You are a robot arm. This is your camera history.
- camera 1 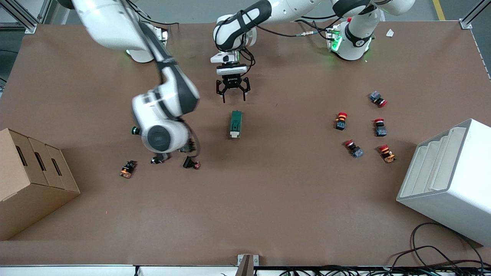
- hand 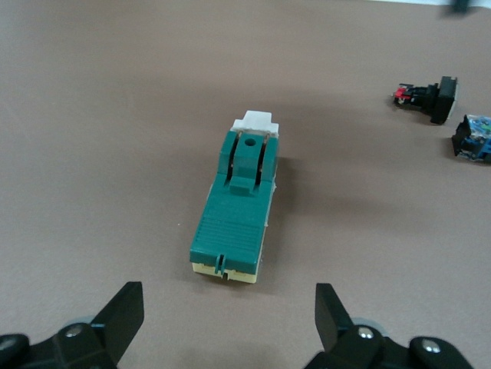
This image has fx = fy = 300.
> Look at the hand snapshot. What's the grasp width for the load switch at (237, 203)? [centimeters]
Looks like 4.5 centimetres.
